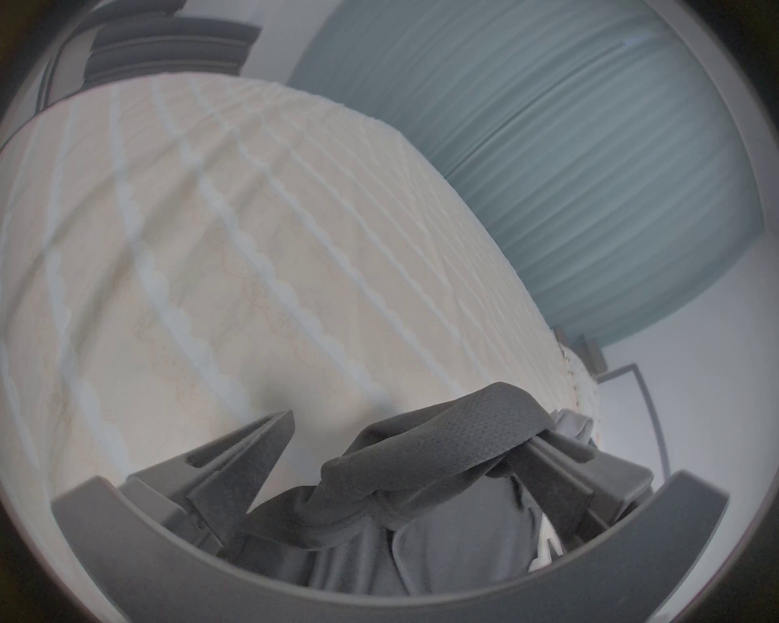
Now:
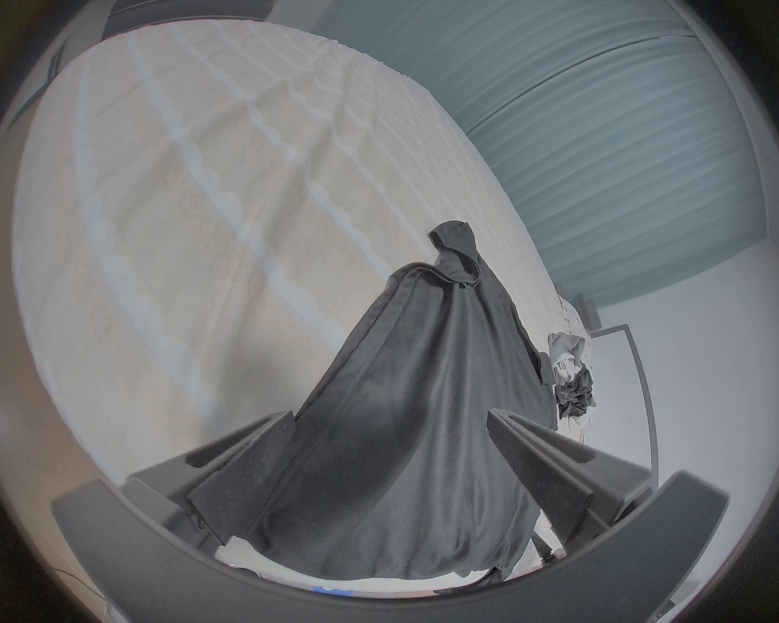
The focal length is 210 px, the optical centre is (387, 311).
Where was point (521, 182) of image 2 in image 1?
[511, 221]
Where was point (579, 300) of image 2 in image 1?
[581, 342]
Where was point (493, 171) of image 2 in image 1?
[480, 213]
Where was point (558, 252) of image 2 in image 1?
[556, 293]
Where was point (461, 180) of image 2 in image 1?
[422, 246]
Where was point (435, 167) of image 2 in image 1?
[371, 239]
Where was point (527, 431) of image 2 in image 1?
on the gripper
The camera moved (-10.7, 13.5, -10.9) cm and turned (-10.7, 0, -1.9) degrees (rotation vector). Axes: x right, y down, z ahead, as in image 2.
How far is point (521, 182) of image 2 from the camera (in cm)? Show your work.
In image 1: (511, 221)
Lens distortion: too large to triangulate
Estimated depth ~ 113.1 cm
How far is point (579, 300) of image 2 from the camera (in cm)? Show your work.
In image 1: (581, 342)
Lens distortion: too large to triangulate
Estimated depth ~ 140.0 cm
